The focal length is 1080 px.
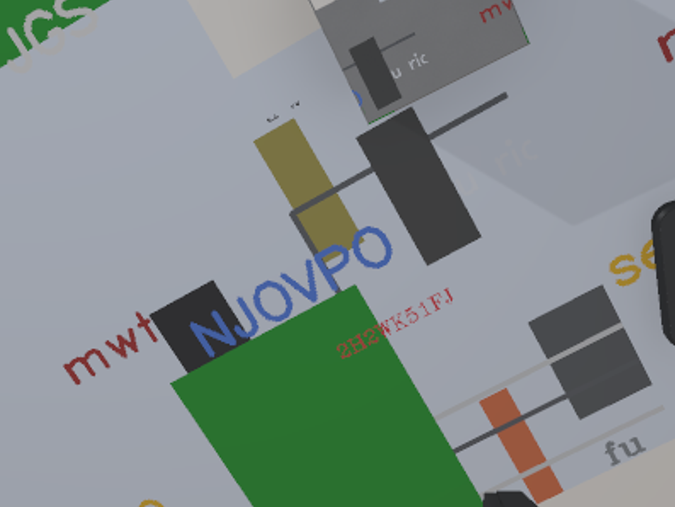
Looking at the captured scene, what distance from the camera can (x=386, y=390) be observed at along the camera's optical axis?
0.552 m

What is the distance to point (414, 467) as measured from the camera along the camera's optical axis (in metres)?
0.567

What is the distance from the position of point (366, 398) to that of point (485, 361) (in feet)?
0.206

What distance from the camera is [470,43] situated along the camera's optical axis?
0.437 metres

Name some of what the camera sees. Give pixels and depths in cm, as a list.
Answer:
- box (414, 5): 43.1 cm

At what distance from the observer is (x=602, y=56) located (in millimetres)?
504

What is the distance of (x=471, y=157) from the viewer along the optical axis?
515mm

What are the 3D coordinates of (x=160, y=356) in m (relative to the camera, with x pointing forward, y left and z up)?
(0.536, 0.089, -0.052)

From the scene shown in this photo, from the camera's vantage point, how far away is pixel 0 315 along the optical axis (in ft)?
1.715

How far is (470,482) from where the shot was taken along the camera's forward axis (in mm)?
573

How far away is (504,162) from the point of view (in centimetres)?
51.7

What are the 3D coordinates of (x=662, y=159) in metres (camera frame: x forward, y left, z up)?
(0.522, -0.152, 0.044)
